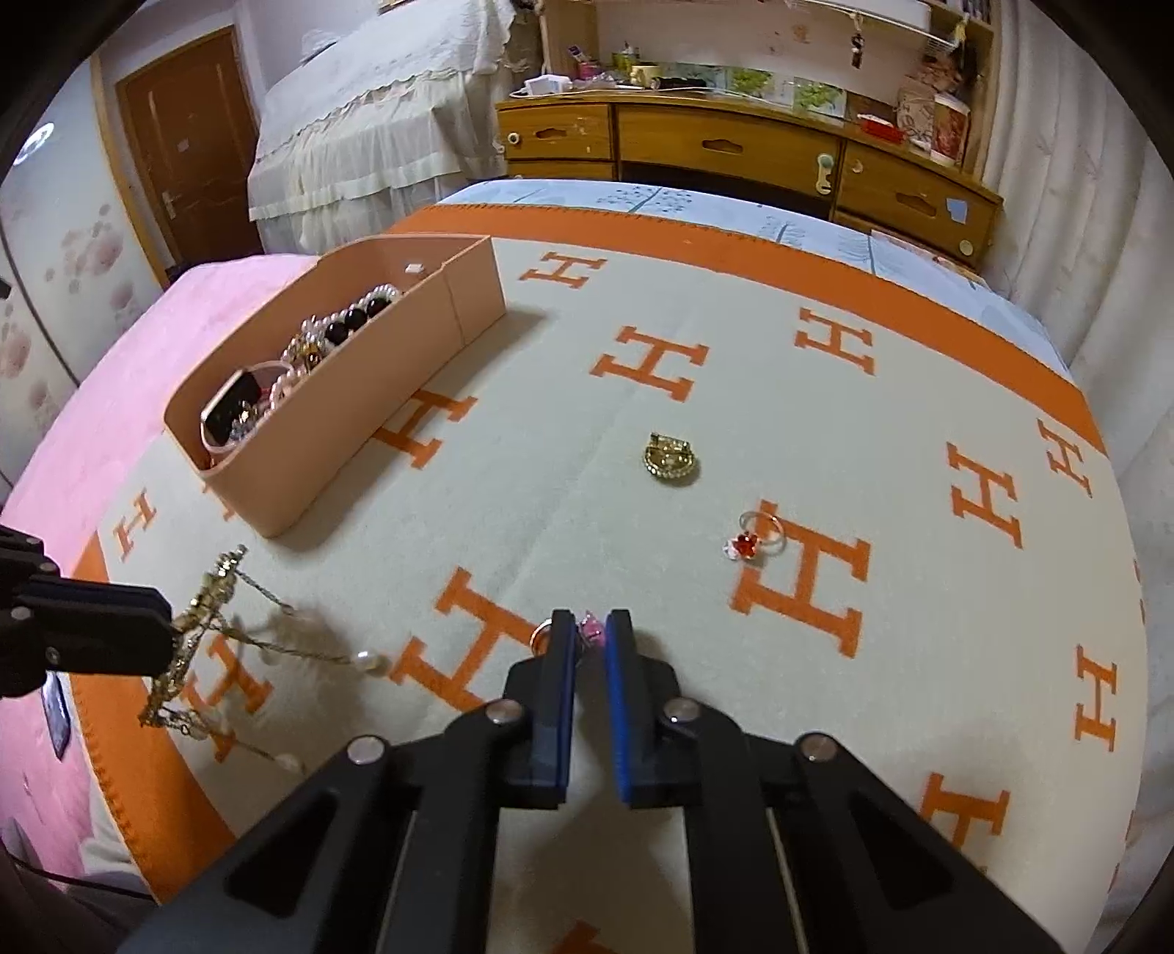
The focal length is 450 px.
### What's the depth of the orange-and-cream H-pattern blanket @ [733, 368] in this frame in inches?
7.7

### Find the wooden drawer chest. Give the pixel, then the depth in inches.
[733, 147], 26.4 inches

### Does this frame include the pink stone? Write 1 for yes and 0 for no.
1

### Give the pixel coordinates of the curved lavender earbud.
no curved lavender earbud in view

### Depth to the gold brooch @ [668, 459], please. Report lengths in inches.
6.4

